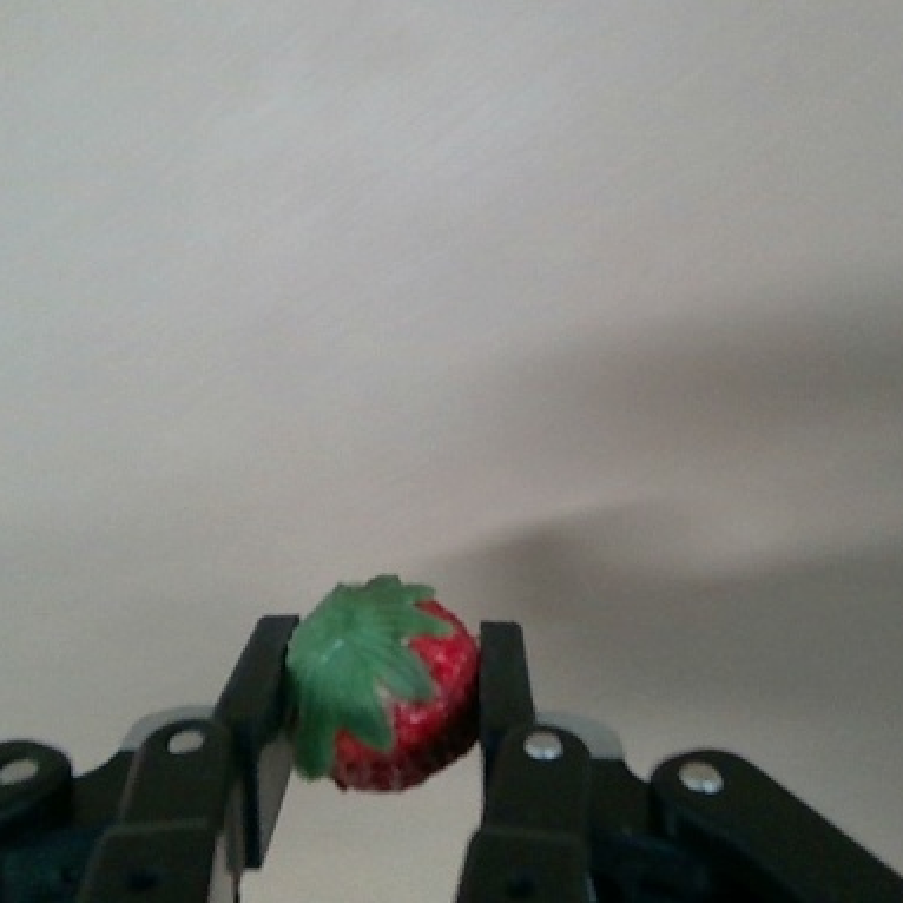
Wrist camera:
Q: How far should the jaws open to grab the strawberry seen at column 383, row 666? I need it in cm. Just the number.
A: 2.8
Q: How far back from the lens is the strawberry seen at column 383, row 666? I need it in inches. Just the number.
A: 5.1
